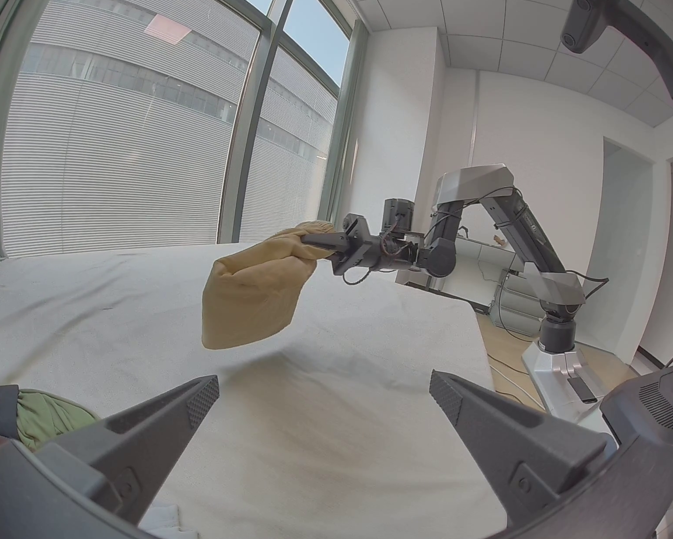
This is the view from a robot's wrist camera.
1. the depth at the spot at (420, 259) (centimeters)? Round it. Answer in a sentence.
The range from the camera to the spot at (420, 259) is 41 centimeters.
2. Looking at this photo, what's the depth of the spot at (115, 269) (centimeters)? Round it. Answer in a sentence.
Looking through the camera, the spot at (115, 269) is about 59 centimeters away.
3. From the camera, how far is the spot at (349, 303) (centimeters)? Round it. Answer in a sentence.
Relative to the camera, the spot at (349, 303) sits at a depth of 81 centimeters.
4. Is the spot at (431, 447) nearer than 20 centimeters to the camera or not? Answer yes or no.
no
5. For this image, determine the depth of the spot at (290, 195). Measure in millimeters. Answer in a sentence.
The camera is separated from the spot at (290, 195) by 1912 millimeters.
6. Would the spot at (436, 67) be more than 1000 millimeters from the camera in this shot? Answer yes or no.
yes
